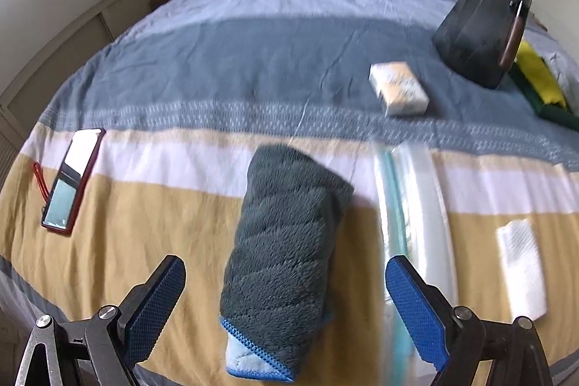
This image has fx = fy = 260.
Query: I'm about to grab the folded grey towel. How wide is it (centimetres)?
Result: 7.0
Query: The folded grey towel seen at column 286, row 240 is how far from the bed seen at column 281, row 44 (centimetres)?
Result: 32.4
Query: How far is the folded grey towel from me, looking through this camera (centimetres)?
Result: 17.1
